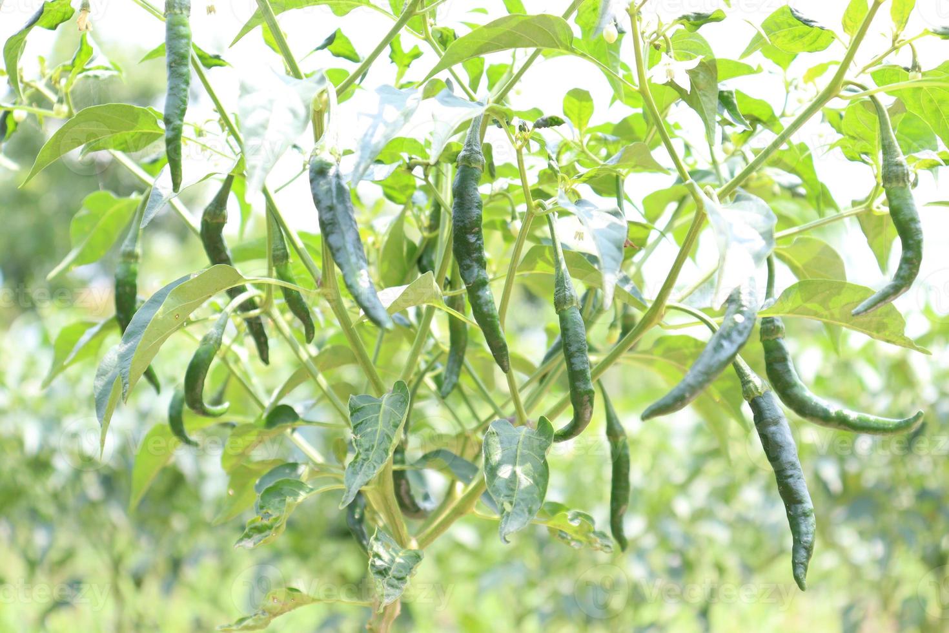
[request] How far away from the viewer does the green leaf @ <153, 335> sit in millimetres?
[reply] 541 mm
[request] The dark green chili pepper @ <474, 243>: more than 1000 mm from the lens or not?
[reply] Nope
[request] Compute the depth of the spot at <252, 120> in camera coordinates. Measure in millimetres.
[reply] 475 mm
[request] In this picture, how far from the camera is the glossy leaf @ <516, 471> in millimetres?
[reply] 537 mm
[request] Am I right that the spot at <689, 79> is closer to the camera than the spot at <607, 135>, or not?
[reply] Yep
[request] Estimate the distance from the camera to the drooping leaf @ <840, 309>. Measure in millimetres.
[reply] 579 mm
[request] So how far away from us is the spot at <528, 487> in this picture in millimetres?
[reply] 531 mm
